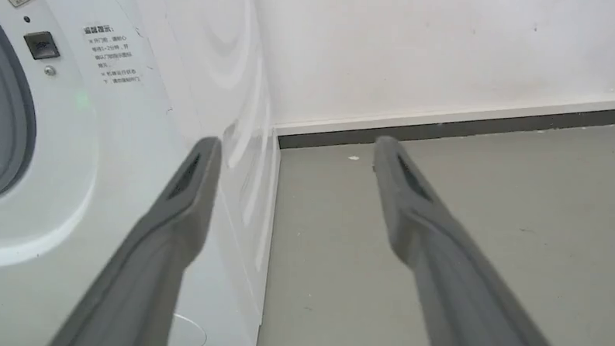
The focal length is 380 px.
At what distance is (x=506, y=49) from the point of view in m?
0.792

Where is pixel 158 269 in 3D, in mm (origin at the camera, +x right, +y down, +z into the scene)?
(-28, 18, 73)

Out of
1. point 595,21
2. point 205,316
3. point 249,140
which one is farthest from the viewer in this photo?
point 595,21

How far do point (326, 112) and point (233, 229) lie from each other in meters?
0.492

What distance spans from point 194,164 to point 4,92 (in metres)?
0.329

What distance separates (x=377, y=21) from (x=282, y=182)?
0.403 meters

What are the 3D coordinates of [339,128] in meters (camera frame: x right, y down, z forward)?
(0.075, -0.108, 0.911)

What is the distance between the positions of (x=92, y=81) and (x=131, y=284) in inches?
10.85

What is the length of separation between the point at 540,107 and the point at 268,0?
0.653m

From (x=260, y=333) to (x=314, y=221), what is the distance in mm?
238

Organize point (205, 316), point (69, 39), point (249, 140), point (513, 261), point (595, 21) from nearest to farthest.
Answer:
point (69, 39)
point (205, 316)
point (249, 140)
point (513, 261)
point (595, 21)

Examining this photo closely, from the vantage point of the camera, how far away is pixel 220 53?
0.465 metres

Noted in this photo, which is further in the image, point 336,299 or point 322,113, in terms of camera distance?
point 322,113

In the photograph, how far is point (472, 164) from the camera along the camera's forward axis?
33.45 inches

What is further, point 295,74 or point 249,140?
point 295,74

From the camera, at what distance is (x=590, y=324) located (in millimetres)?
568

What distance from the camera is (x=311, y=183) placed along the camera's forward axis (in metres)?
0.854

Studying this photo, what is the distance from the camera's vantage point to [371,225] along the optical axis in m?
0.748

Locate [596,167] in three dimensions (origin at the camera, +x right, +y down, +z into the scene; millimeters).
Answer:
(592, -11, 796)

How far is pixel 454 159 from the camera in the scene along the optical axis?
86.8 centimetres

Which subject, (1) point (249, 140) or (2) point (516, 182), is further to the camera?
(2) point (516, 182)

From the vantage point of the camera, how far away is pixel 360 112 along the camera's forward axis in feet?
2.919

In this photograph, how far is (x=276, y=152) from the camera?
2.890ft
